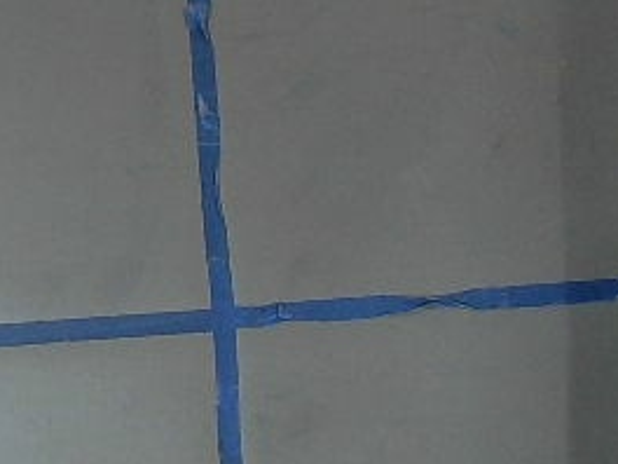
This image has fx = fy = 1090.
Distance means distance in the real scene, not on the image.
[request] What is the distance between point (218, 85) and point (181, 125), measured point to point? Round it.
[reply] 0.02 metres
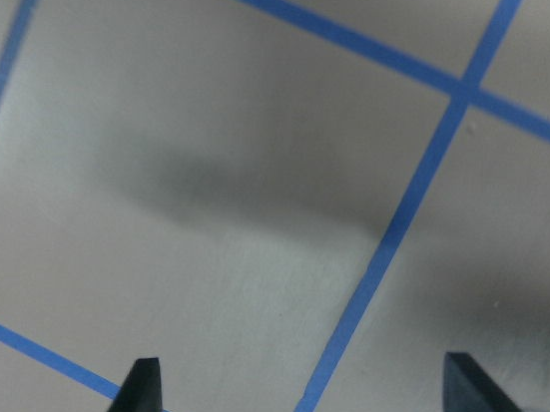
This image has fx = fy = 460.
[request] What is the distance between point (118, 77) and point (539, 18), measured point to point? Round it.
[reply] 0.21 metres
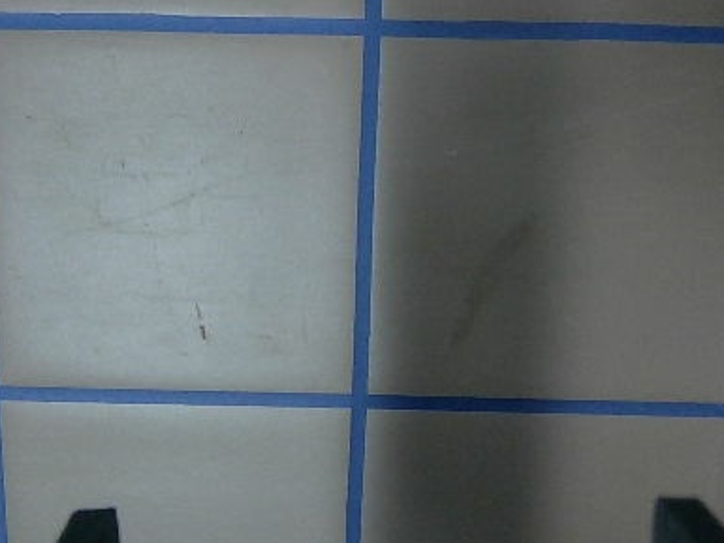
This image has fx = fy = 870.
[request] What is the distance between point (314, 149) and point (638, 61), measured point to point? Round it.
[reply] 0.20 metres
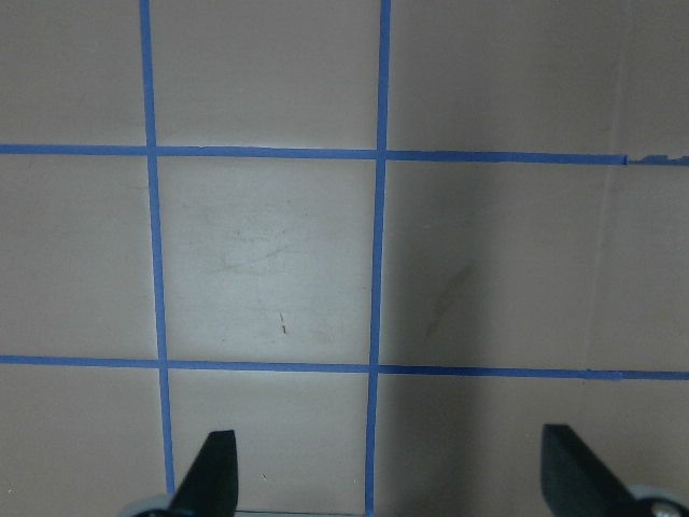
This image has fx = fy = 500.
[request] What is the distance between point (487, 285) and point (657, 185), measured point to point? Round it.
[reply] 0.20 metres
